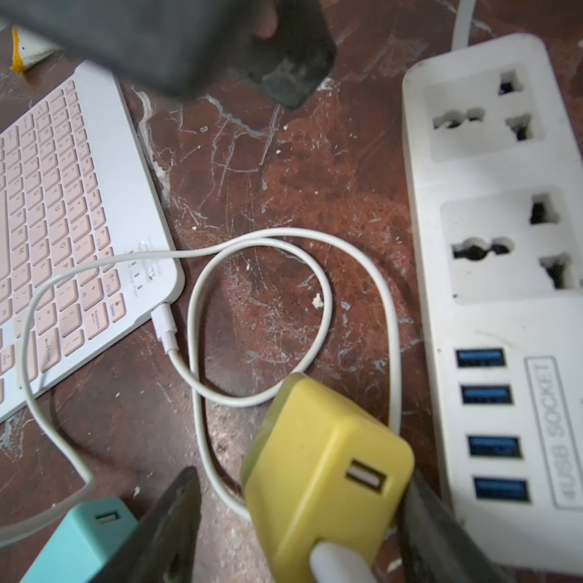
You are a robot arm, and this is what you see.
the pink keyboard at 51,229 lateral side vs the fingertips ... left
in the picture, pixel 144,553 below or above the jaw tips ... below
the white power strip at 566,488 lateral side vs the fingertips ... right
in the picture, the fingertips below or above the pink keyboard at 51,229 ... below
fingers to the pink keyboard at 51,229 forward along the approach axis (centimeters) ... 15
